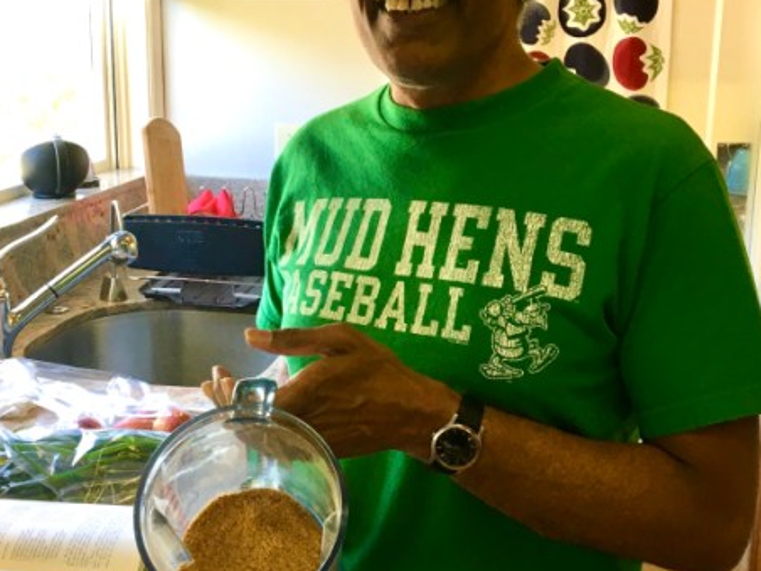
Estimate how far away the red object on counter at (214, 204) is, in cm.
233.8
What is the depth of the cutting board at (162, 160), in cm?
235.2
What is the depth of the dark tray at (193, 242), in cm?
198.4
